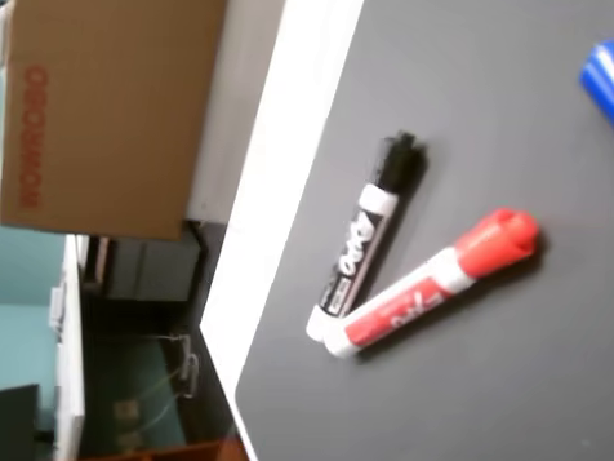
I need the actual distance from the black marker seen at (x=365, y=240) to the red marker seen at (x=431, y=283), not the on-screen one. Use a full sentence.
The vector from the black marker seen at (x=365, y=240) to the red marker seen at (x=431, y=283) has a length of 2.0 inches.

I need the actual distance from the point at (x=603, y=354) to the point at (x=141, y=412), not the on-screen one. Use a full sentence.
The vector from the point at (x=603, y=354) to the point at (x=141, y=412) has a length of 111.0 inches.

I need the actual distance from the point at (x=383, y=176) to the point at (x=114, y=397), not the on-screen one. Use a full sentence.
The vector from the point at (x=383, y=176) to the point at (x=114, y=397) has a length of 110.6 inches.

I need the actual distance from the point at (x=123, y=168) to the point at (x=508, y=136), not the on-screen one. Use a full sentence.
The vector from the point at (x=123, y=168) to the point at (x=508, y=136) has a length of 22.9 inches.

